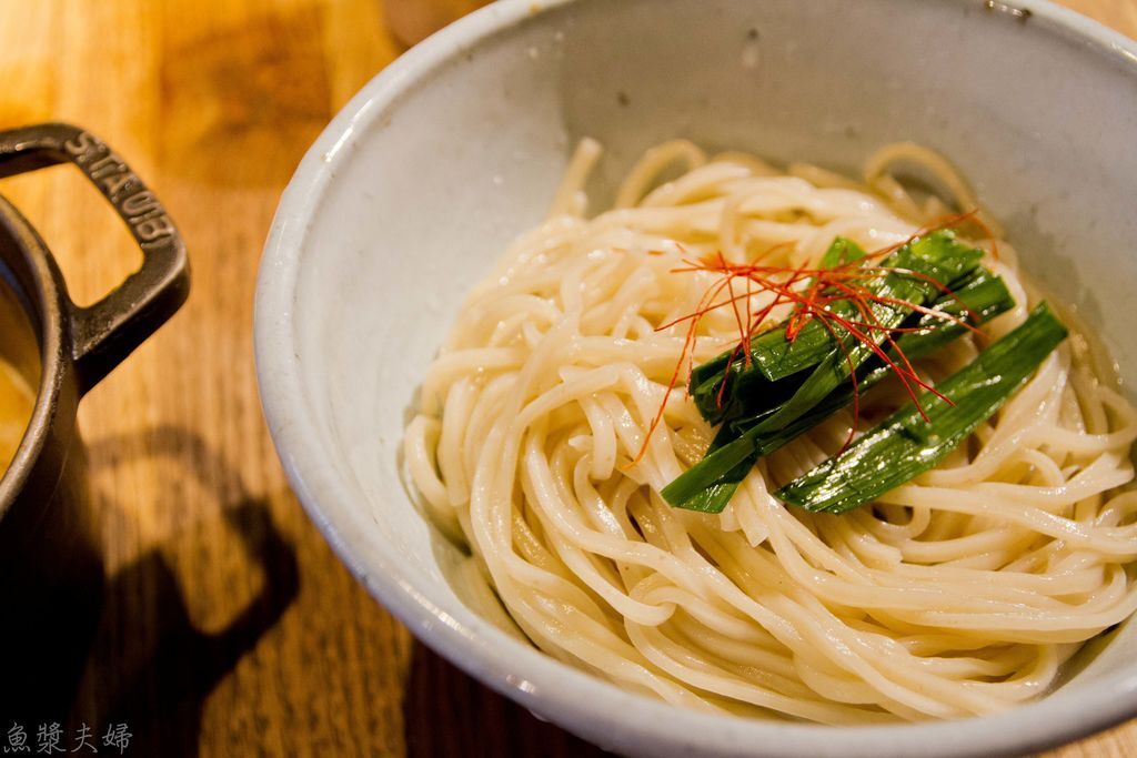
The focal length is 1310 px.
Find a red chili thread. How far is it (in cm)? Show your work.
Position in the image: (816, 309)
Endpoints: (656, 329), (997, 256)
Size in the image = sqrt((997 - 656)^2 + (329 - 256)^2) = 349 px
True size: about 6.1 cm
Depth = focal length * true size / size in the image = 1310 * 6.1 / 349 = 22.9 cm
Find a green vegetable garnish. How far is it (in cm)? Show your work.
Position in the image: (874, 371)
Endpoints: (673, 504), (1004, 285)
Size in the image = sqrt((1004 - 673)^2 + (504 - 285)^2) = 397 px
True size: about 6.7 cm
Depth = focal length * true size / size in the image = 1310 * 6.7 / 397 = 22.1 cm
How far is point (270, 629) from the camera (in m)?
0.246
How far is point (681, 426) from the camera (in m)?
0.226
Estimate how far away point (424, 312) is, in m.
0.247
